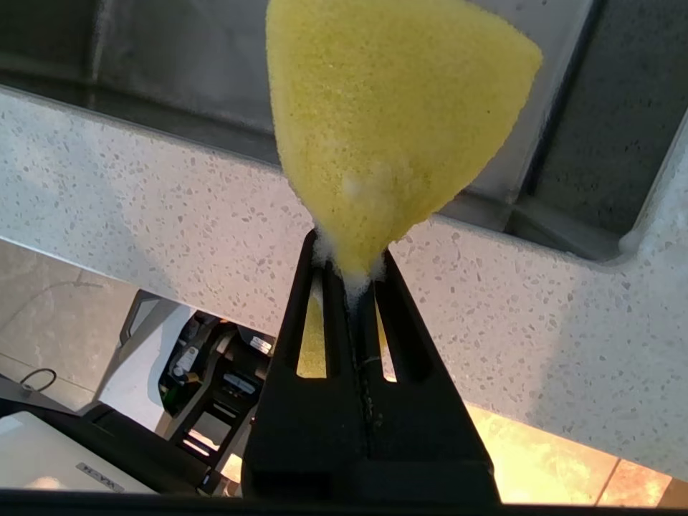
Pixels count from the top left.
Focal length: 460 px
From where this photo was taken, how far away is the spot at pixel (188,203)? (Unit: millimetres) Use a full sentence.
The spot at pixel (188,203) appears at a camera distance of 285 mm.

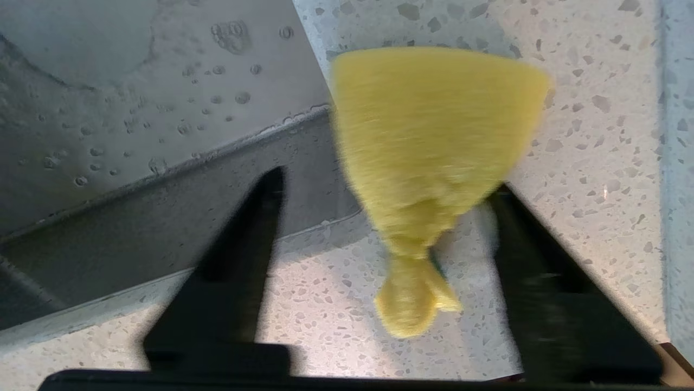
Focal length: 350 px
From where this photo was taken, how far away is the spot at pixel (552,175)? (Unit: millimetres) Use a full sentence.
The spot at pixel (552,175) appears at a camera distance of 126 mm.

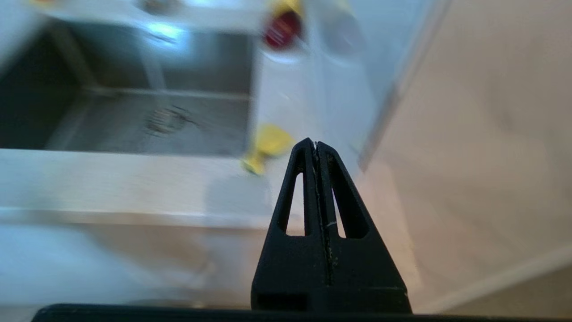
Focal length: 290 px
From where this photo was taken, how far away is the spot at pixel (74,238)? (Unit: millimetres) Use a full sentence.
The spot at pixel (74,238) appears at a camera distance of 446 mm.

